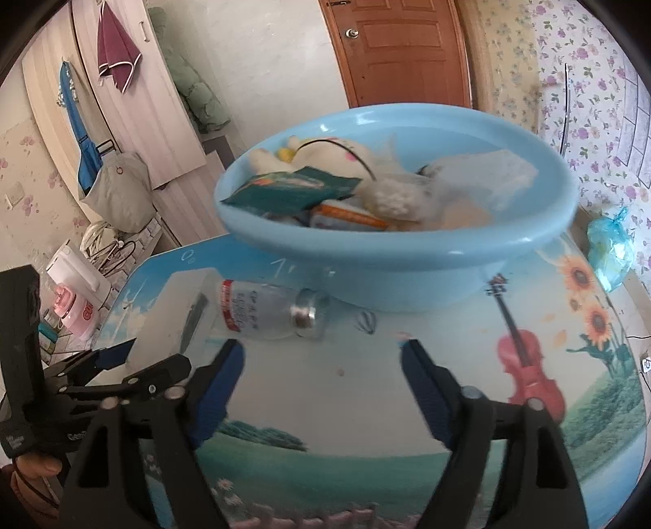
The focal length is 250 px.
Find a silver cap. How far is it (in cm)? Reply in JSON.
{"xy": [308, 311], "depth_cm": 13.9}
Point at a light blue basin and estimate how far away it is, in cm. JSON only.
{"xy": [412, 265], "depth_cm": 7.1}
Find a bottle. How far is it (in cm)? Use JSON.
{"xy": [254, 309], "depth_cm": 15.2}
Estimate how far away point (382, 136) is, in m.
0.23
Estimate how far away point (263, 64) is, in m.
0.98
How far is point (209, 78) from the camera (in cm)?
96.7
